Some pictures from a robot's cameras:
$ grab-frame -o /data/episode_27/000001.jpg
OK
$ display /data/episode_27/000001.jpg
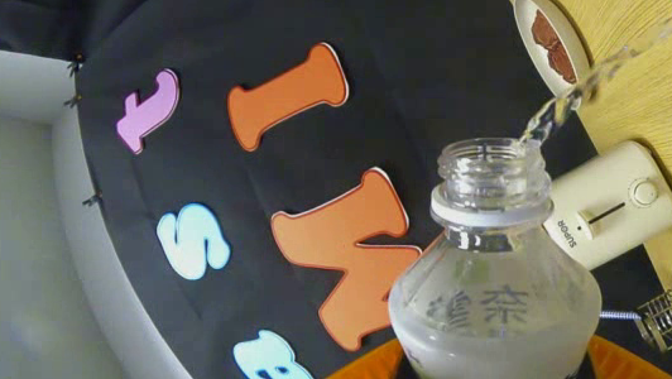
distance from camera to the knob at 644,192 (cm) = 32.9
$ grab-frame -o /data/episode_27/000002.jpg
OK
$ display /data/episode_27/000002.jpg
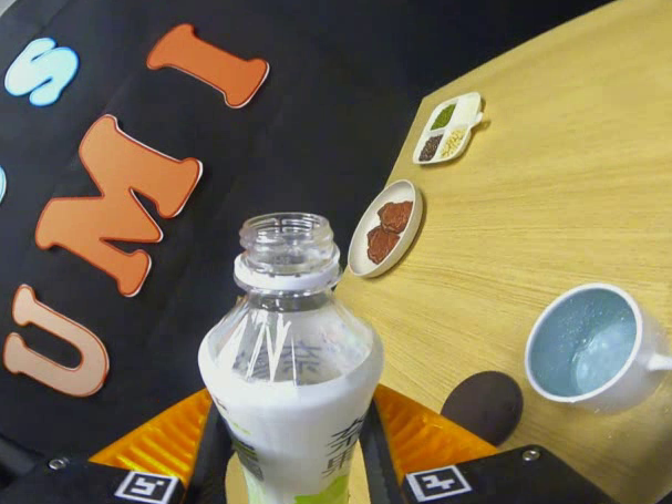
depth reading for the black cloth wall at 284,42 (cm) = 74.2
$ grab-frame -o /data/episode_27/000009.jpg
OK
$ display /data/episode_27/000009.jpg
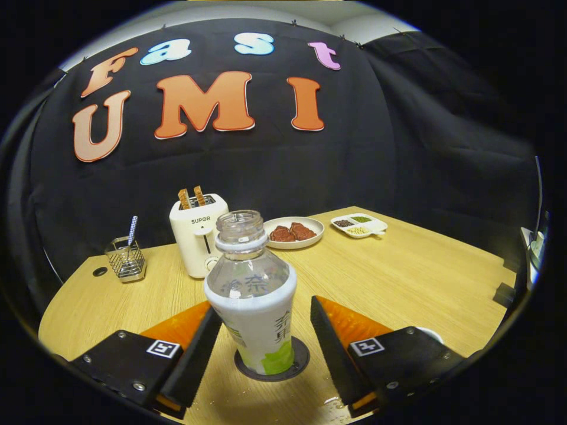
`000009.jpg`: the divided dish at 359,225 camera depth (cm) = 55.5
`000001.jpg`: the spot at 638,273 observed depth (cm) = 58.8
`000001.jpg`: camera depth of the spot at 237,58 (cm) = 93.1
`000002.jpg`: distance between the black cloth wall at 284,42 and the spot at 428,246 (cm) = 67.0
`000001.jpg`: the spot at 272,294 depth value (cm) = 91.0
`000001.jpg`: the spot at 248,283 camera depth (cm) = 93.7
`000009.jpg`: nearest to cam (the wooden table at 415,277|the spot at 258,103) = wooden table at 415,277
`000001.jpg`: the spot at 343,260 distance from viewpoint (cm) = 82.0
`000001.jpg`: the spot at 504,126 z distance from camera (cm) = 68.0
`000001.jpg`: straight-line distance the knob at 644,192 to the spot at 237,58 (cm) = 88.8
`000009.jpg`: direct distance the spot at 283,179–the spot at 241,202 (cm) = 18.3
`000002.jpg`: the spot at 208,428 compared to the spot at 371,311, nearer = spot at 208,428
